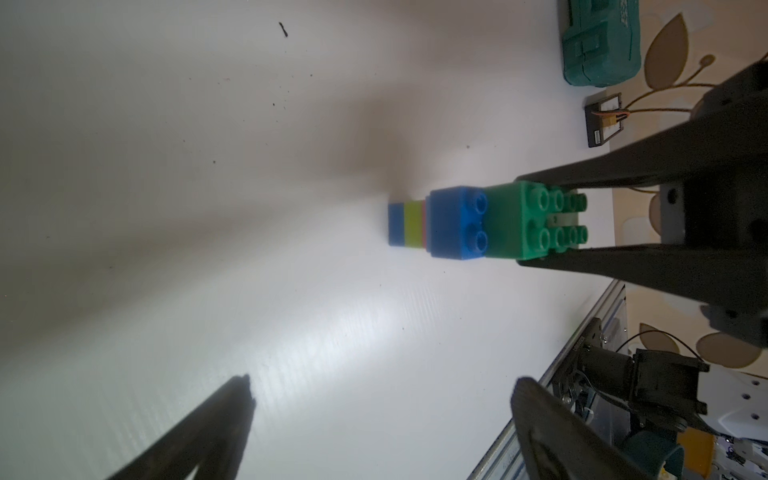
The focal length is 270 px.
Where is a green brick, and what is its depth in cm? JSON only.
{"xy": [532, 225], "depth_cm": 13.1}
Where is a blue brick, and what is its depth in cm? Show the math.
Location: (457, 237)
Edges: (429, 223), (482, 223)
Size in the image = 482 - 429 = 53 px
Actual size ≈ 2.9 cm
Depth = focal length * actual size / size in the image = 270 * 2.9 / 53 = 14.8 cm
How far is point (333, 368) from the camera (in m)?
0.187
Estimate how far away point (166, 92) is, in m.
0.131
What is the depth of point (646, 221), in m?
0.571
